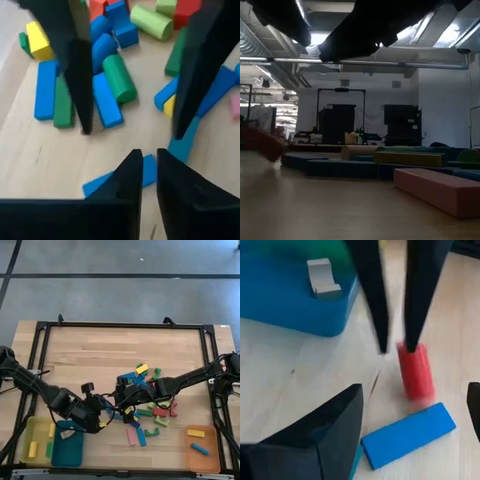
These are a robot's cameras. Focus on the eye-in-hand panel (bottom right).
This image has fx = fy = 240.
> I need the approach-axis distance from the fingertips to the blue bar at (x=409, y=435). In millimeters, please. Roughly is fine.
approx. 92 mm
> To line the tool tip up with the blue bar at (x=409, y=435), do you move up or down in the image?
down
